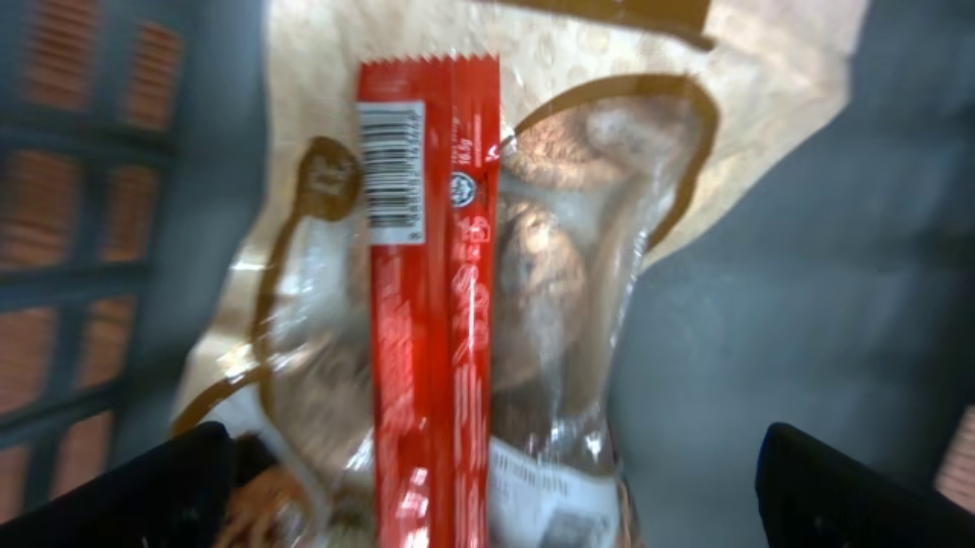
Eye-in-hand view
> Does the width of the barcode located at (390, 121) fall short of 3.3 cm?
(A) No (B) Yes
B
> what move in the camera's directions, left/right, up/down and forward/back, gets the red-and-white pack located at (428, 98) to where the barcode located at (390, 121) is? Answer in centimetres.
0.9 cm to the left / 0.5 cm down / 0.1 cm forward
